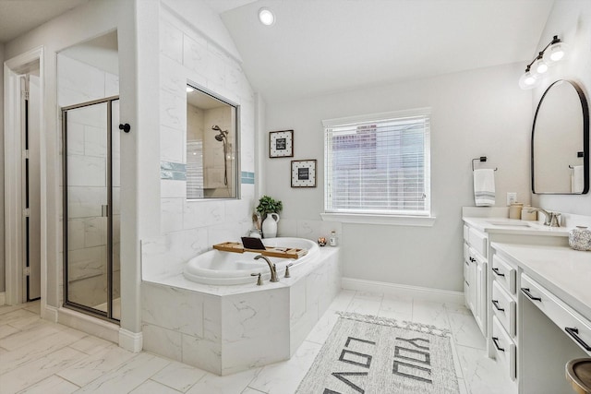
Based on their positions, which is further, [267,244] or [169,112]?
[267,244]

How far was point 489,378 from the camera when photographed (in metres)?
1.69

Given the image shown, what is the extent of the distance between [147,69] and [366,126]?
2255 mm

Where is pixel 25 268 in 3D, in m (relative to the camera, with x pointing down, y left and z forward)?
(0.76, 2.90, 2.90)

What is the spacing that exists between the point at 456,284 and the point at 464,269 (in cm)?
19

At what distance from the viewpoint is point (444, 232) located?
281 cm

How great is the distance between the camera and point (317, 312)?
2.42m

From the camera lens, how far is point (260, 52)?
9.93 feet

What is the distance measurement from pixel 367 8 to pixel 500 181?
80.5 inches

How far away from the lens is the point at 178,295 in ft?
6.23

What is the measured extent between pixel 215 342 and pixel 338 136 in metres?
2.53

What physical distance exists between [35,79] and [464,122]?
457cm

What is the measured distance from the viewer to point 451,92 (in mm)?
2781

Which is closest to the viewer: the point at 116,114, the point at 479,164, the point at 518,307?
the point at 518,307

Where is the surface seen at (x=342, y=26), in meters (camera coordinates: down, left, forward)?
(-1.65, -0.45, 2.61)

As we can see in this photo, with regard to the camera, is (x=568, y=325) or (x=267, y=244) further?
(x=267, y=244)

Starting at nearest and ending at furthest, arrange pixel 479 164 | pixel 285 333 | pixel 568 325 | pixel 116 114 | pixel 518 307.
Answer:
1. pixel 568 325
2. pixel 518 307
3. pixel 285 333
4. pixel 116 114
5. pixel 479 164

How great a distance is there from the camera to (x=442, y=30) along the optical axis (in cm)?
248

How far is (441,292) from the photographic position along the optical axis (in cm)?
283

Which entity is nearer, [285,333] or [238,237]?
[285,333]

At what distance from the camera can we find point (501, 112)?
2.60m

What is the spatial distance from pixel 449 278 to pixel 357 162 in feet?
5.16

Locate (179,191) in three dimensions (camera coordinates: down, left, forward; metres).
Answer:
(-0.05, 1.01, 2.35)
